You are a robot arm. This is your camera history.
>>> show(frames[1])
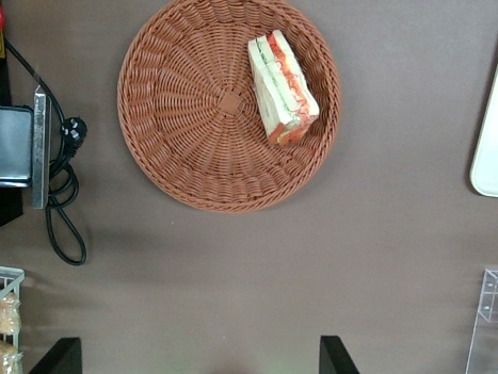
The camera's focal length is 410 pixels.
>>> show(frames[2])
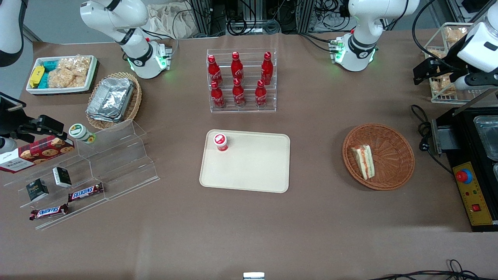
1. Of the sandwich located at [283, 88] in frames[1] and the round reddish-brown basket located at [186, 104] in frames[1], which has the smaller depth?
It's the sandwich.
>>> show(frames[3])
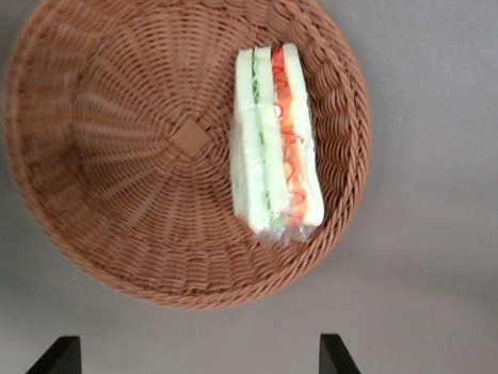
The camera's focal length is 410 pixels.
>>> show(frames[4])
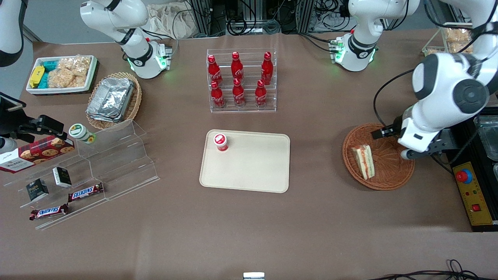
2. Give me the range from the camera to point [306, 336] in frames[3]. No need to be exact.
Looks like 17 in.
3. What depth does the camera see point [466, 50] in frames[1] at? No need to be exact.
Depth: 22 in.
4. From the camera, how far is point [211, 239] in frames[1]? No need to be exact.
About 25 in.
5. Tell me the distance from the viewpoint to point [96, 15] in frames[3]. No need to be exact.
Somewhere near 12 in.
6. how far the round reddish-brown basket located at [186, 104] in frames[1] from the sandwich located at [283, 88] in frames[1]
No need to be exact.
Just about 6 in.
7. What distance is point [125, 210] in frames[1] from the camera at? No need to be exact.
It's about 25 in away.
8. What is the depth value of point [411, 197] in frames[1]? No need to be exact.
It's 24 in away.
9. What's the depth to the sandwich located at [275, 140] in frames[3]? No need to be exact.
Roughly 11 in from the viewpoint.
